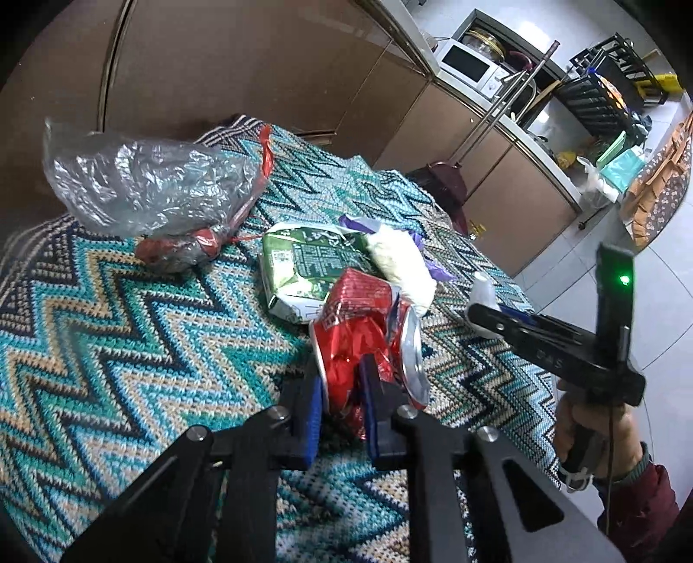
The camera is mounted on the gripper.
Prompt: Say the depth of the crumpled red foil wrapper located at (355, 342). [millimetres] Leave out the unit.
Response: 120

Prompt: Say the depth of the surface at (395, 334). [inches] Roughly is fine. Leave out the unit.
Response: 5

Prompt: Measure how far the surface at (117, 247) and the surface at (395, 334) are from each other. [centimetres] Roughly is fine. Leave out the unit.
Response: 18

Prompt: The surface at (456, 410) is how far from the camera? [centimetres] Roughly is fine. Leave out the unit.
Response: 18

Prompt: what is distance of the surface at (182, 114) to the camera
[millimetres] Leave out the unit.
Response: 223

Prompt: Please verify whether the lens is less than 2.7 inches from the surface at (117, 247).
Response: no

